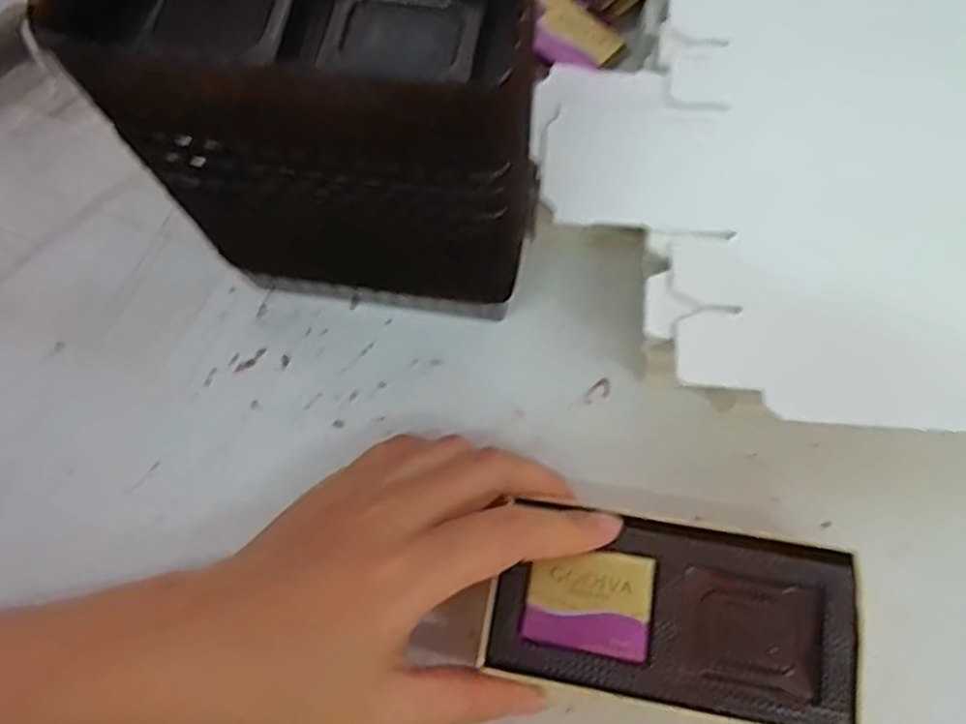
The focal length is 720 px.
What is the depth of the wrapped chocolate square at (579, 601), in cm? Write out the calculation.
Edge pixels: (524, 608), (652, 608)
Actual span ≈ 4.1 cm
Span in pixels = 652 − 524 = 128 px
Depth = focal length × actual span / span in pixels = 720 × 4.1 / 128 = 23.1 cm
